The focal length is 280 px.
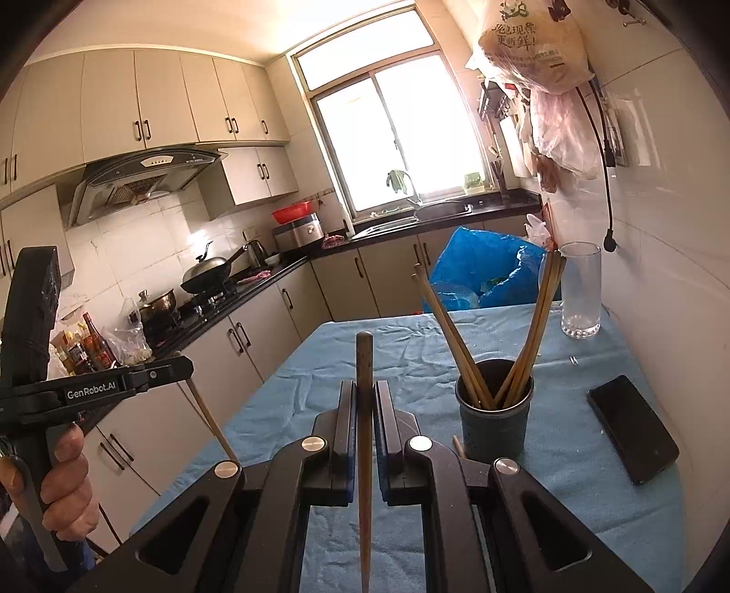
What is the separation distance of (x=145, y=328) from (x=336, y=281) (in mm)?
1174

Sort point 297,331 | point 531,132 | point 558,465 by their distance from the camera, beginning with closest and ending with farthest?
point 558,465 < point 531,132 < point 297,331

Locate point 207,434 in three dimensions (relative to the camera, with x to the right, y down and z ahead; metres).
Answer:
(-0.644, 0.499, 0.984)

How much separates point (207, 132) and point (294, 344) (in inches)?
55.42

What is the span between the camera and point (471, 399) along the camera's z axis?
0.268 metres

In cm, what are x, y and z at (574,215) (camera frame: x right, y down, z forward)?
(72.3, -33.8, 69.2)

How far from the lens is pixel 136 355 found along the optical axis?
83.3 cm

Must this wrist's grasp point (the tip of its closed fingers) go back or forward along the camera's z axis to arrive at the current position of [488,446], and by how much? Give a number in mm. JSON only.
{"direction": "forward", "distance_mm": 113}

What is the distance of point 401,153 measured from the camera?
1.800 m

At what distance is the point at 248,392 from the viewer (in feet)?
4.039

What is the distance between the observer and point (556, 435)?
250 millimetres

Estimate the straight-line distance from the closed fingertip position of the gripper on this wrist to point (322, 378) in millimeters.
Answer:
419

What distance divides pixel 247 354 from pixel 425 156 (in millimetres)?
1762

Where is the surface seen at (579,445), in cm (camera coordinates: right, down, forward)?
(25.2, 14.8, 22.1)

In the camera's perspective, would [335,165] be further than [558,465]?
Yes

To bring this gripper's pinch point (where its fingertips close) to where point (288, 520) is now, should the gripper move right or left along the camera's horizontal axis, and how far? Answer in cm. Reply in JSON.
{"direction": "left", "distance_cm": 1.6}

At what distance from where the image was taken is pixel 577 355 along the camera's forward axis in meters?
0.342

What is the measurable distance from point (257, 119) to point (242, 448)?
2.125 meters

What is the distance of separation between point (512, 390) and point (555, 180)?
3.079 ft

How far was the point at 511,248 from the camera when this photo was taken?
733 mm

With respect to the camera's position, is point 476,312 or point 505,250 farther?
point 505,250

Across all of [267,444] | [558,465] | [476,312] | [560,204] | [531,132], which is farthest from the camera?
[560,204]

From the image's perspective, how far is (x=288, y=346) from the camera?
1.529 metres

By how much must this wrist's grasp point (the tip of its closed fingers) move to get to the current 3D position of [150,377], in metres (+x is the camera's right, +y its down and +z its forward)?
(-0.142, 0.005, 0.017)

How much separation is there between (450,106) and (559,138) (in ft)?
4.973

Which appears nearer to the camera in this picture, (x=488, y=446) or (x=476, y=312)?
(x=488, y=446)

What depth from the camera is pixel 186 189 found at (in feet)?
4.873
